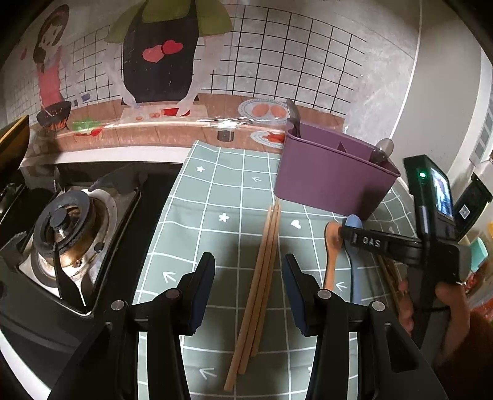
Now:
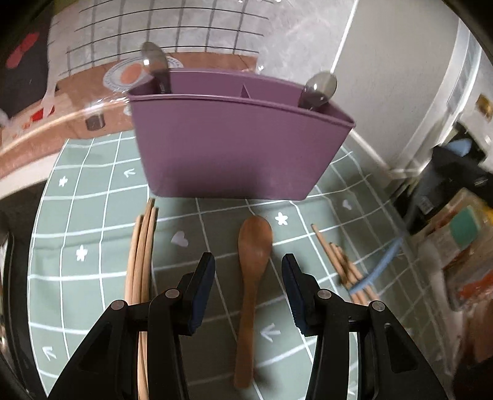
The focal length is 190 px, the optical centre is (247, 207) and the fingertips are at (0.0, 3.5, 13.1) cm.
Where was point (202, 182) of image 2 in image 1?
[312, 195]
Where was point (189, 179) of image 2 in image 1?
[303, 193]
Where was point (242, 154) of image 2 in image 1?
[338, 184]
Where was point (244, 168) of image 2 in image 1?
[335, 194]
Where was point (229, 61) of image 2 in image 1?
[326, 118]
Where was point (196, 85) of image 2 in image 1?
[313, 135]
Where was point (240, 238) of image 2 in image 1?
[327, 232]
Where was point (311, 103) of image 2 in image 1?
[377, 159]
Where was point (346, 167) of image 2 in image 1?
[393, 203]
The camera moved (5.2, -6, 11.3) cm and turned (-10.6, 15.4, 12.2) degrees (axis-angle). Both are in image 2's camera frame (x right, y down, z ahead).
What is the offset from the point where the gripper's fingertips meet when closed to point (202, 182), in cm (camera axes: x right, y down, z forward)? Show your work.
Same point in image 1: (312, 195)
Lens distortion: too large to triangulate
Depth by eye ≈ 16.7 cm
Right of the camera = (x - centre x) · depth / focal length = (202 - 247) · 16.7 / 190 = -4.0 cm
Down from the camera = (y - centre y) · depth / focal length = (182 - 207) · 16.7 / 190 = -2.2 cm
Offset = (right, down, depth) - fingertips = (-4.0, -2.2, 16.7) - (0.0, 3.5, 13.1) = (-4.0, -5.7, 3.6) cm
Between the fingers? no
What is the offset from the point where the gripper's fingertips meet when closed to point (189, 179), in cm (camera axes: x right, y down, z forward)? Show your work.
Same point in image 1: (303, 193)
Lens distortion: too large to triangulate
Depth by eye ≈ 16.3 cm
Right of the camera ≈ -5.2 cm
Down from the camera ≈ -2.5 cm
Offset = (right, down, depth) - fingertips = (-5.2, -2.5, 16.3) - (0.0, 3.5, 13.1) = (-5.2, -6.0, 3.2) cm
Between the fingers? no
